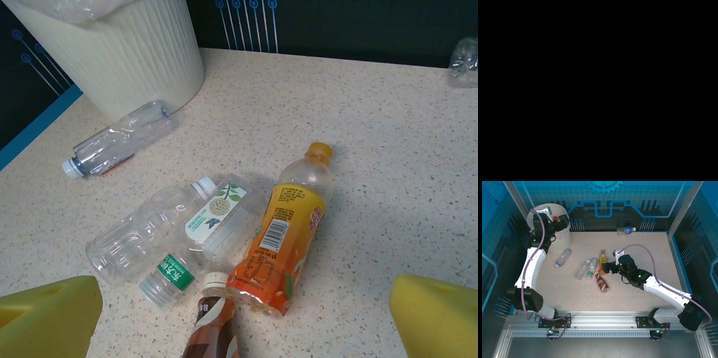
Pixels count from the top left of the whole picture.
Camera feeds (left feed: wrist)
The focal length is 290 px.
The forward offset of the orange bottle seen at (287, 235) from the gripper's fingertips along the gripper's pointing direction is 16.1 cm.
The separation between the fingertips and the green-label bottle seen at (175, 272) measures 22.2 cm.
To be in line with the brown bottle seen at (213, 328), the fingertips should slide 2.6 cm left.
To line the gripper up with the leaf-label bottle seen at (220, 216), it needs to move 2.3 cm left.
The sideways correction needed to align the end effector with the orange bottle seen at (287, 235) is 4.4 cm right.
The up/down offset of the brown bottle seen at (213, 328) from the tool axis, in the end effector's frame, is 16.2 cm down.
